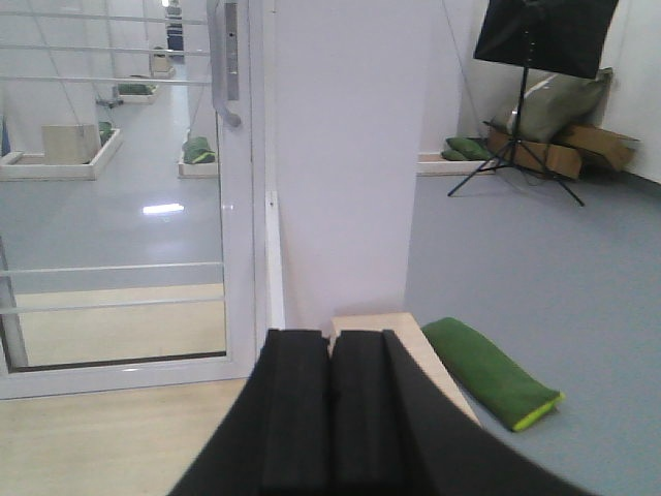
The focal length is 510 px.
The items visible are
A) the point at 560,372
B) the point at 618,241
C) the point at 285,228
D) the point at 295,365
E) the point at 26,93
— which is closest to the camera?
the point at 295,365

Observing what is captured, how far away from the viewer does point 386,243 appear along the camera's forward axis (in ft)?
4.756

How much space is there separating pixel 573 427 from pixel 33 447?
1386 millimetres

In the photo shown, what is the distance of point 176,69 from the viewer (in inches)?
47.27

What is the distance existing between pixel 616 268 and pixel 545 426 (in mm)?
1293

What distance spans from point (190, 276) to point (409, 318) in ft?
2.053

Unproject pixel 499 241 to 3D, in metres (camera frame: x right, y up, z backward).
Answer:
(0.903, -0.056, -2.664)

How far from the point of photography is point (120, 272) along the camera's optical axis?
4.418 ft

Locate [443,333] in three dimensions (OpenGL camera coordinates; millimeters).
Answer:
(392, -343, -1705)

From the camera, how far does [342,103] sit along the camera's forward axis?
1.296 metres

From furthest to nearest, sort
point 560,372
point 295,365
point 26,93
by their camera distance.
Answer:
point 560,372 > point 26,93 > point 295,365

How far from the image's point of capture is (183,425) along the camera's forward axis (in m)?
1.332

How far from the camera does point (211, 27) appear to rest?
1.145 metres

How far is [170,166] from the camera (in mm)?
1279

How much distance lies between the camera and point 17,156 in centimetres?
120.6

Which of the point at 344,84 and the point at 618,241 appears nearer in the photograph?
the point at 344,84

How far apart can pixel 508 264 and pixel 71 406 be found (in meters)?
1.876

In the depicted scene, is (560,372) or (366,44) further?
(560,372)

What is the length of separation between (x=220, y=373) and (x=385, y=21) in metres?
1.060

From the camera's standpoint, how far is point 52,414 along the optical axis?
1.353 meters

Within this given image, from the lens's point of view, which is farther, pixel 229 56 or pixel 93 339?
pixel 93 339

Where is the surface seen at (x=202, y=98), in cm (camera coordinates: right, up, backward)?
(-29.5, 31.8, -123.7)

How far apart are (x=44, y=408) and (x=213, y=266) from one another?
0.579 metres
